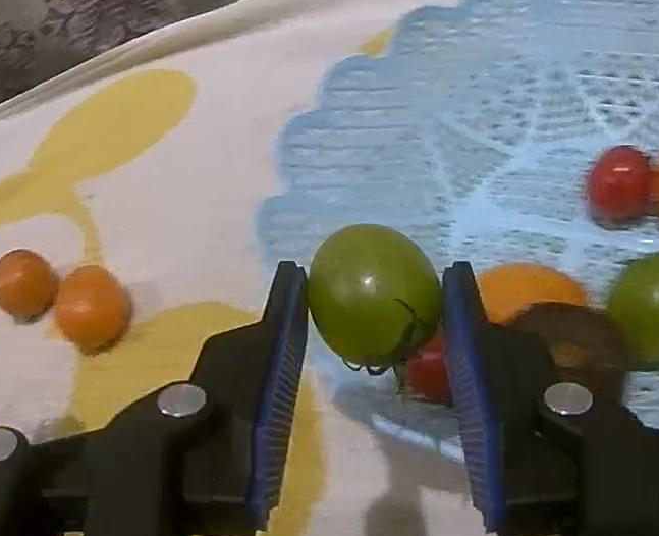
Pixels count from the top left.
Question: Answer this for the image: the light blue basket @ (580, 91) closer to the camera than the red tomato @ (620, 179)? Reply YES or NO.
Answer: NO.

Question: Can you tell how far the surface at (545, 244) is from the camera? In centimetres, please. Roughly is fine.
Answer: 23 centimetres.

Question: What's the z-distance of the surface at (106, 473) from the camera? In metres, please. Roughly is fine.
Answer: 0.07 metres.

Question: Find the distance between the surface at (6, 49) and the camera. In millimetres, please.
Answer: 546 millimetres.

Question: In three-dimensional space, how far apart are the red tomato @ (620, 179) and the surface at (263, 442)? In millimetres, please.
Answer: 173 millimetres.

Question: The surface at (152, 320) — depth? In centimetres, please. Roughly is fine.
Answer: 29 centimetres.

